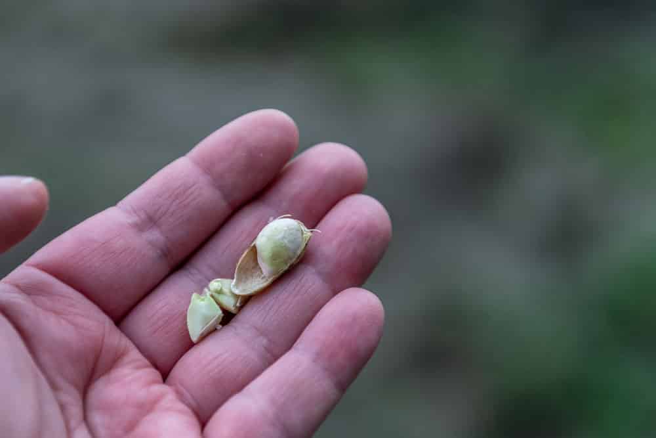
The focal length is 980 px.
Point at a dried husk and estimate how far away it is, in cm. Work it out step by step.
Position in the image: (254, 271)
Opposite edges: (231, 289), (311, 234)
Size in the image = sqrt((311 - 231)^2 + (289 - 234)^2) = 97 px
True size: about 2.5 cm
Distance from the camera = focal length * true size / size in the image = 980 * 2.5 / 97 = 25.3 cm
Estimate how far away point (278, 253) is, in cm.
24.6
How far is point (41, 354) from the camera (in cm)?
21.6
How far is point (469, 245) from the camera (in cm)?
33.0
